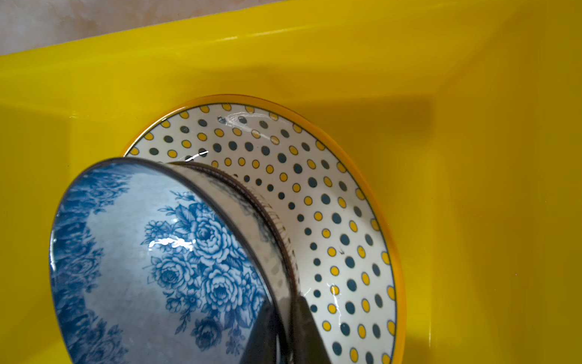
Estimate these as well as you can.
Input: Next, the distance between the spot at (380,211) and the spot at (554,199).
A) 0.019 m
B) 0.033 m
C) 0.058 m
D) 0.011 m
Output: C) 0.058 m
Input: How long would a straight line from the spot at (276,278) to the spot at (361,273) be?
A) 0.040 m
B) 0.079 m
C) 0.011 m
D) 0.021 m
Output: B) 0.079 m
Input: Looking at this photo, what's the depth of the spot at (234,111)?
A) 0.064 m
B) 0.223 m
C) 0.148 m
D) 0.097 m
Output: C) 0.148 m
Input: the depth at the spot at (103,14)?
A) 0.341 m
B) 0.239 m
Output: B) 0.239 m
